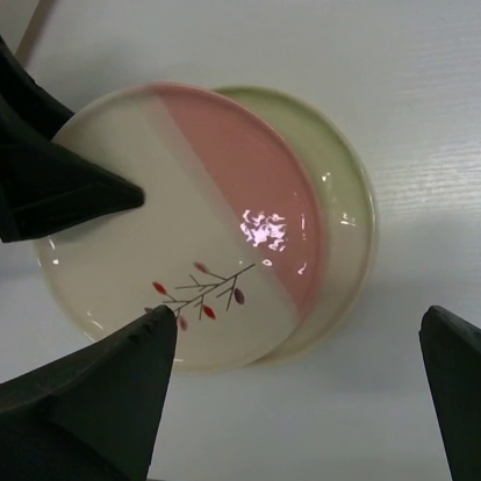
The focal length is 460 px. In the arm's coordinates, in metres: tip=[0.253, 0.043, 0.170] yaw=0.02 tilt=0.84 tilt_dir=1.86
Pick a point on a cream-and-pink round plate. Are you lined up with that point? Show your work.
Cream-and-pink round plate: pixel (221, 245)
Where the gripper would land if it went straight down: (373, 267)
Offset right in the image ≈ -0.105 m
Offset up in the image ≈ 0.016 m
Image right, in the arm's axes = (cos(yaw), sin(yaw)) = (cos(0.02), sin(0.02)) = (1.000, 0.020)
Image up, in the arm's axes = (-sin(yaw), cos(yaw)) = (-0.020, 1.000)
Move = offset right · image right + offset up · image up = -0.105 · (1.000, 0.020) + 0.016 · (-0.020, 1.000) = (-0.105, 0.014) m
Target = tip + move = (0.253, 0.043) + (-0.105, 0.014) = (0.148, 0.057) m
Distance to move = √((-0.105)² + 0.014²) = 0.106 m
Lined up (within 0.02 m)? 0.106 ≥ 0.02, so no
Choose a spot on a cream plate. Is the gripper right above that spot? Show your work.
Cream plate: pixel (324, 150)
Where the gripper would land if it went straight down: (373, 267)
Offset right in the image ≈ -0.032 m
Offset up in the image ≈ 0.082 m
Image right, in the arm's axes = (cos(yaw), sin(yaw)) = (cos(0.02), sin(0.02)) = (1.000, 0.020)
Image up, in the arm's axes = (-sin(yaw), cos(yaw)) = (-0.020, 1.000)
Move = offset right · image right + offset up · image up = -0.032 · (1.000, 0.020) + 0.082 · (-0.020, 1.000) = (-0.034, 0.081) m
Target = tip + move = (0.253, 0.043) + (-0.034, 0.081) = (0.219, 0.124) m
Distance to move = √((-0.034)² + 0.081²) = 0.088 m
Lined up (within 0.02 m)? 0.088 ≥ 0.02, so no
